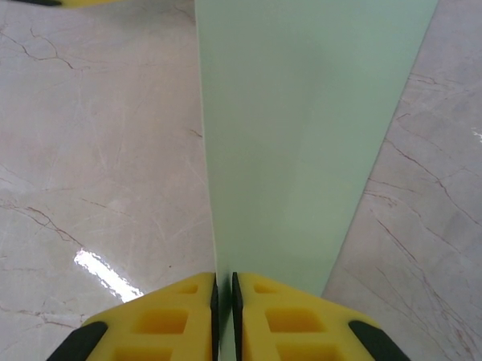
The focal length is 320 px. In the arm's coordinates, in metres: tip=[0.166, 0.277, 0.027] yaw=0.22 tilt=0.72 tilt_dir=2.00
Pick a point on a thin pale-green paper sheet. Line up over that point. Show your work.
Thin pale-green paper sheet: pixel (308, 56)
Where the gripper would land: (235, 281)
Offset right in the picture ≈ 0.031 m
Offset up in the picture ≈ 0.083 m
Picture right, in the arm's axes = (cos(yaw), sin(yaw)) = (cos(0.22), sin(0.22)) = (0.976, 0.218)
Picture up, in the arm's axes = (-sin(yaw), cos(yaw)) = (-0.218, 0.976)
Move = offset right × picture right + offset up × picture up = 0.031 × (0.976, 0.218) + 0.083 × (-0.218, 0.976) = (0.012, 0.088) m
New position = tip + move = (0.166, 0.277) + (0.012, 0.088) = (0.178, 0.365) m
Length of the move = √(0.012² + 0.088²) = 0.089 m
Lined up already (within 0.02 m)? 0.089 ≥ 0.02, so no
